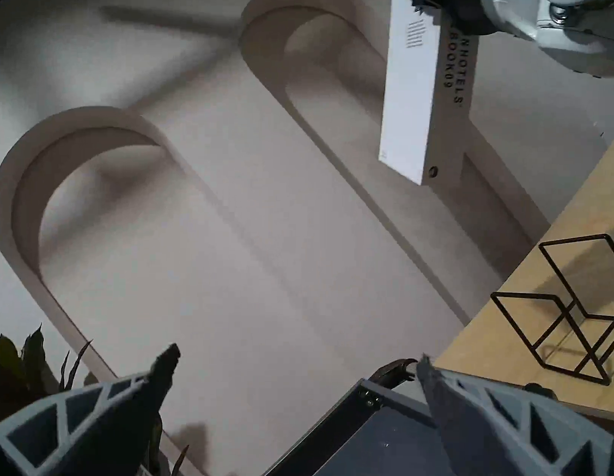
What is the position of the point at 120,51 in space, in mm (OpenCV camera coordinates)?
(-816, -830, 1545)

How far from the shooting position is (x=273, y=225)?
5.044 feet

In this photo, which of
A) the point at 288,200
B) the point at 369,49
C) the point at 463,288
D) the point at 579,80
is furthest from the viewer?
the point at 579,80

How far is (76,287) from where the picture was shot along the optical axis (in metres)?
1.473

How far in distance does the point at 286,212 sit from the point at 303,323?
1.677 ft

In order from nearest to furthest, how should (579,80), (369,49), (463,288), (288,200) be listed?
(288,200) → (463,288) → (369,49) → (579,80)

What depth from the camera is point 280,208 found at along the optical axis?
1.559m

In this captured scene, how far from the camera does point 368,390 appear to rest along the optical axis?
0.550 m

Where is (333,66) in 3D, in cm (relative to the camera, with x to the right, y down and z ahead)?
(14.5, -92.8, 199.6)

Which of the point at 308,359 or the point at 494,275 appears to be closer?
the point at 308,359

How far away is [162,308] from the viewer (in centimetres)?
153.7

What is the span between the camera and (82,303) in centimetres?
146.4

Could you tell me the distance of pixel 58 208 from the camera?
1.520 m

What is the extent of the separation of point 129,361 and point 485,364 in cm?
140.0

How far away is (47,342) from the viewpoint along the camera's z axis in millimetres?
1228

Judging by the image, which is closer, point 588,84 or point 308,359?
point 308,359

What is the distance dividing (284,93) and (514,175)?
49.51 inches

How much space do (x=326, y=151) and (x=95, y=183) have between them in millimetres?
1093

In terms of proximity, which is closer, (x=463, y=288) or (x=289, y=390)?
(x=289, y=390)

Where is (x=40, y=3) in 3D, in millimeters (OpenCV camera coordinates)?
(-1249, -1129, 1506)

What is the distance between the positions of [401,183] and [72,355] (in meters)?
1.683

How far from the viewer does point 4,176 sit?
1371 millimetres

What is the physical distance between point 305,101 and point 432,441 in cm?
178.0
